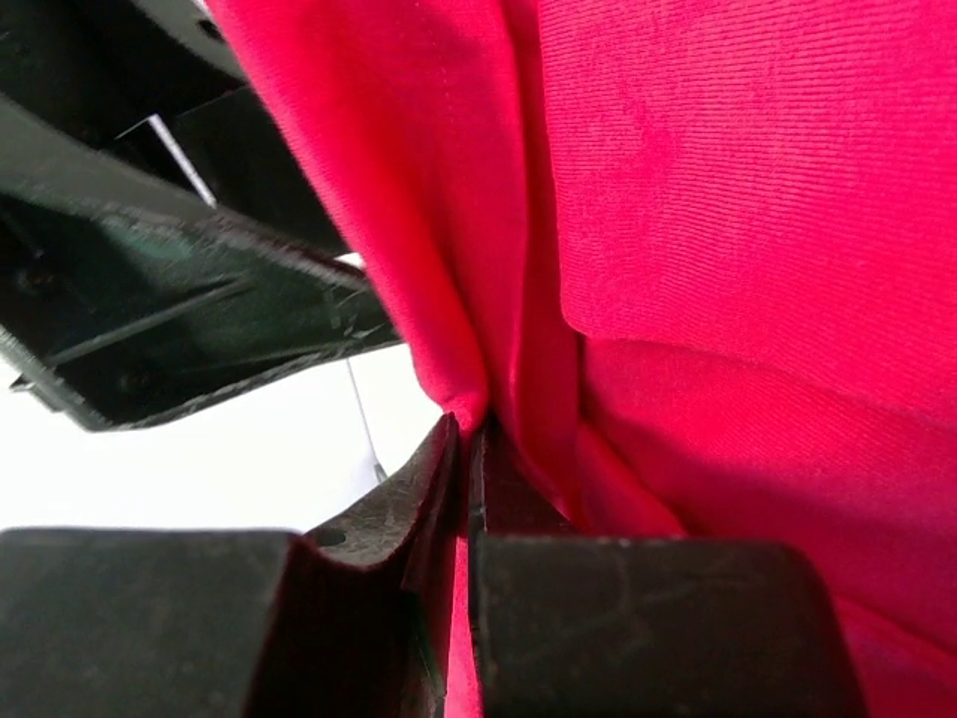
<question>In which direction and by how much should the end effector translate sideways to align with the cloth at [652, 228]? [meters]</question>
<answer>0.030 metres to the right</answer>
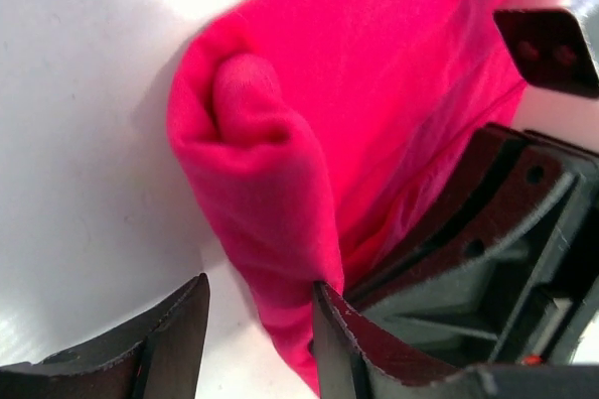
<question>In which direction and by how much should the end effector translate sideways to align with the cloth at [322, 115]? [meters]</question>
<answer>0.024 metres to the right</answer>
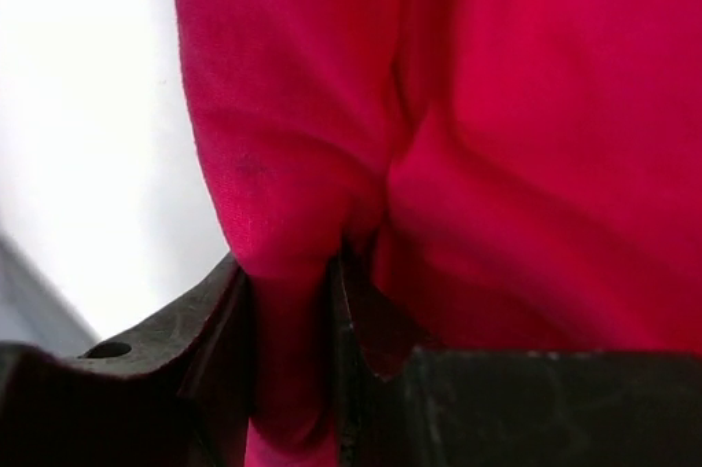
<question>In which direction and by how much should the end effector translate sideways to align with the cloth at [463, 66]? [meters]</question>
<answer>0.035 metres to the right</answer>
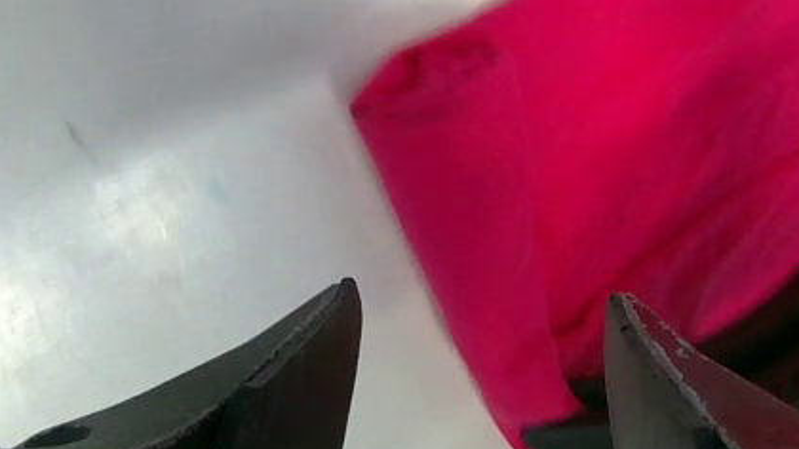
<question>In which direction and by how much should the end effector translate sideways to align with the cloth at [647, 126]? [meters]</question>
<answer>0.056 metres to the right</answer>
